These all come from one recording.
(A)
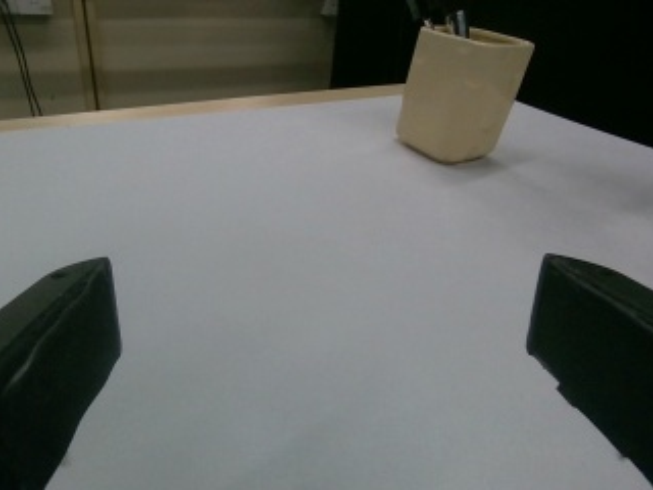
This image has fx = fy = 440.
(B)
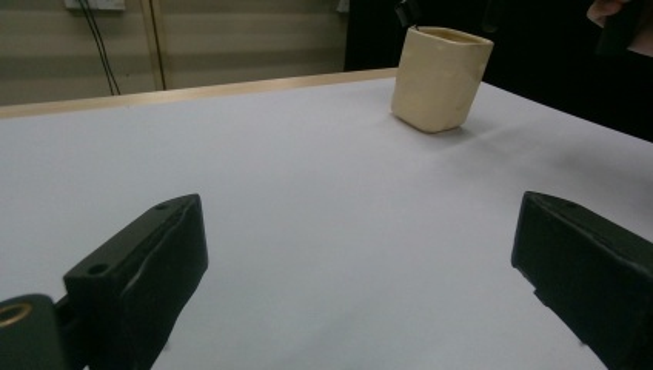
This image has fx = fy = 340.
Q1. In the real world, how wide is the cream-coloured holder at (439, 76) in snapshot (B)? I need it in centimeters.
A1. 9.7 cm

